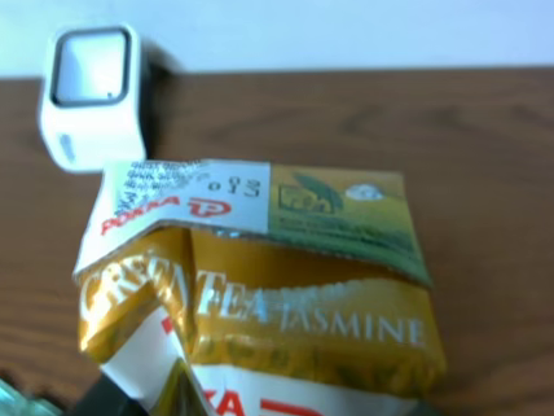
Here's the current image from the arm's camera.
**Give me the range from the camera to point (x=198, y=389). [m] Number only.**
0.059

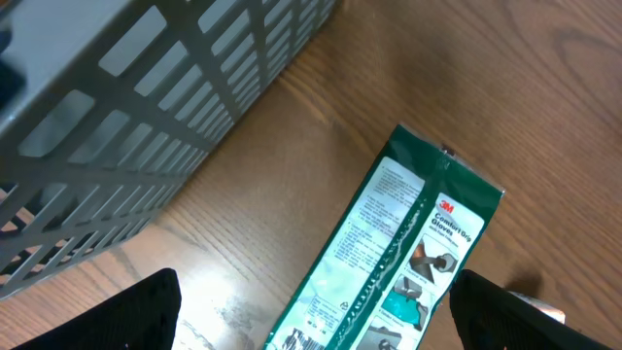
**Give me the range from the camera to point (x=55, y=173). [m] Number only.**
0.117

